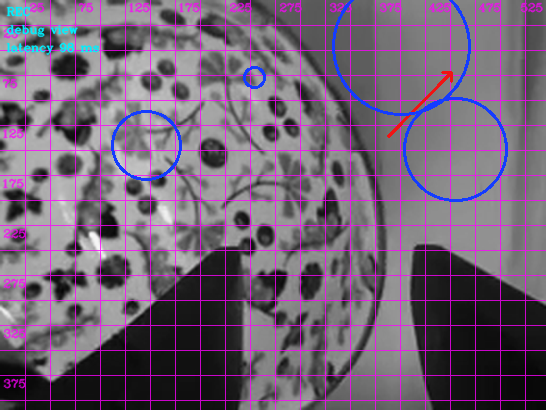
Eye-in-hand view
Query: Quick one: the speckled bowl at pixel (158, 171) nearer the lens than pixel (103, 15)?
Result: no
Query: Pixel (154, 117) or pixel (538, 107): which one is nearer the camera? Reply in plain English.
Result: Pixel (538, 107) is closer to the camera.
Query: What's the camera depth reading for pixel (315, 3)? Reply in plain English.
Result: It's about 18.2 centimeters away.
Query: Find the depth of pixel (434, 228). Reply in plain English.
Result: Somewhere near 19.2 centimeters.
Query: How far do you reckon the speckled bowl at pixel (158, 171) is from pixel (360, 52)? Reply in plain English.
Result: approx 6.9 centimeters
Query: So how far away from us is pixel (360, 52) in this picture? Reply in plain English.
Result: The camera is 18.2 centimeters from pixel (360, 52).
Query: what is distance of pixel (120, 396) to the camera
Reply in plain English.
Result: The depth is 6.3 centimeters.
